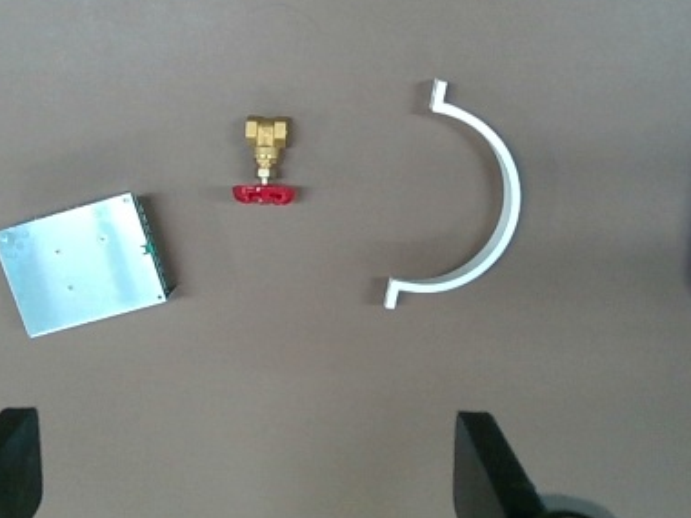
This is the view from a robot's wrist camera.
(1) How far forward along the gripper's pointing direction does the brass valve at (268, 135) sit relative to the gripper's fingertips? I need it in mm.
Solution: Approximately 429 millimetres.
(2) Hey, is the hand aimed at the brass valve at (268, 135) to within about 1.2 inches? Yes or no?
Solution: No.
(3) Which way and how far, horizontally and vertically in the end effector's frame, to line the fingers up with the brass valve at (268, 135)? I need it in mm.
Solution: Left 10 millimetres, up 65 millimetres.
